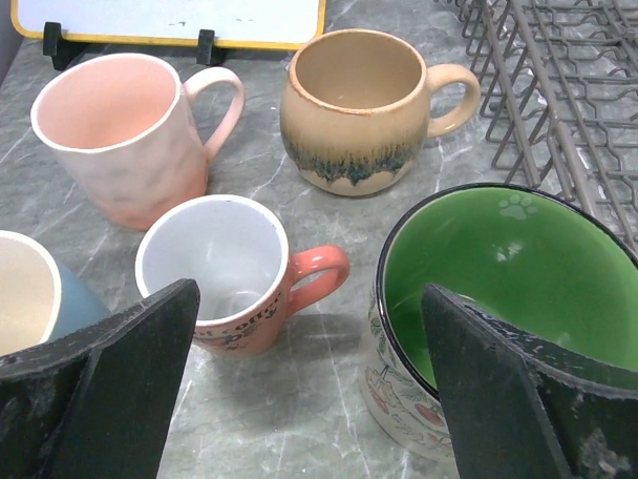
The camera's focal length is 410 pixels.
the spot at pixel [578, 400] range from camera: 2.4 inches
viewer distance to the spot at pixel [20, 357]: 3.0 inches
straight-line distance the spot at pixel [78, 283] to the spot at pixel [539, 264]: 8.5 inches
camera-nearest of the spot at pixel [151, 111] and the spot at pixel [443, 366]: The spot at pixel [443, 366]
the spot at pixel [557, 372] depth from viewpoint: 2.9 inches
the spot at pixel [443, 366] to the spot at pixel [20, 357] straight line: 4.2 inches
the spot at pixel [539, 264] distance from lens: 7.7 inches
